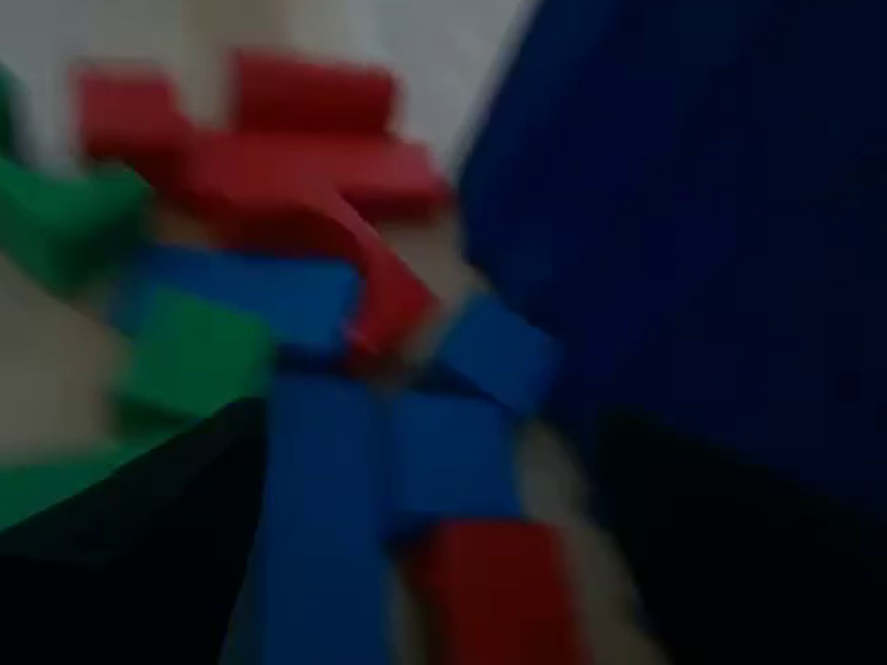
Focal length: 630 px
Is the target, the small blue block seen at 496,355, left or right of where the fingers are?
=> Easy: right.
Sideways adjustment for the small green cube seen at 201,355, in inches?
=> 2.0 inches left to line up with the small green cube seen at 201,355.
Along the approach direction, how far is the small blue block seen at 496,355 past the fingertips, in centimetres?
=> 6.5 centimetres ahead.
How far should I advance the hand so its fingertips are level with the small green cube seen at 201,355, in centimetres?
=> About 3.6 centimetres along the axis.
